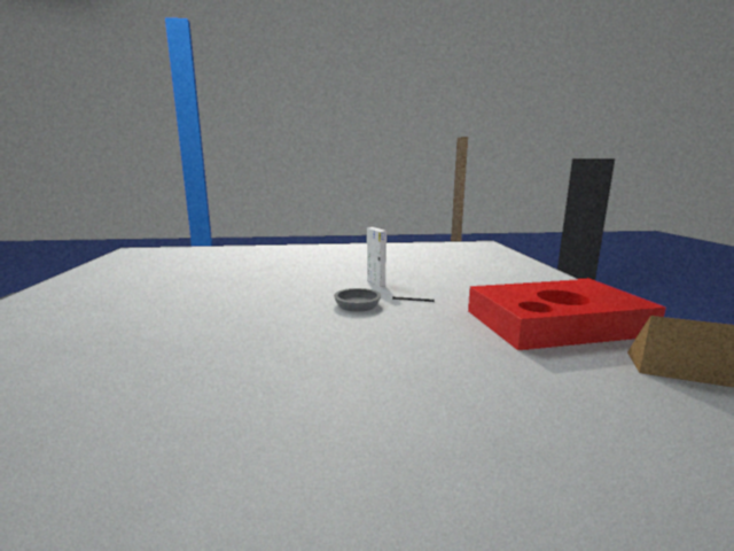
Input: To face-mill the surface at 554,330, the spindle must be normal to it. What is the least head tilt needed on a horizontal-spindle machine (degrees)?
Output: 0
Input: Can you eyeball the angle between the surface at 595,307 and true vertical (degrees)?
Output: 90
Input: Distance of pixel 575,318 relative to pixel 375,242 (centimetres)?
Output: 27.7
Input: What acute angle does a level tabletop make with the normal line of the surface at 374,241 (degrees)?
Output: 0
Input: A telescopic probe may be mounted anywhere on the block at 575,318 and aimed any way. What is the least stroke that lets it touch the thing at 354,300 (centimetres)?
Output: 10.5
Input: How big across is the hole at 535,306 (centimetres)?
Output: 3.3
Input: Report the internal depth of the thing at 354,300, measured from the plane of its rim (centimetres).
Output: 1.0
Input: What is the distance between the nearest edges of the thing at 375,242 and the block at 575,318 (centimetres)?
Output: 13.8
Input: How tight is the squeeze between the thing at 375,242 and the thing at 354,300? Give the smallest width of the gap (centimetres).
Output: 5.2
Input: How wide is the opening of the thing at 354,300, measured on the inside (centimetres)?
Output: 5.0
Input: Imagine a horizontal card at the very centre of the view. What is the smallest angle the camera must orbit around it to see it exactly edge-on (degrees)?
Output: 16
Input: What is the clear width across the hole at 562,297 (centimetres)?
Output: 5.3
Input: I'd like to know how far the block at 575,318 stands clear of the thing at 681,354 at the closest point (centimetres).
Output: 2.4
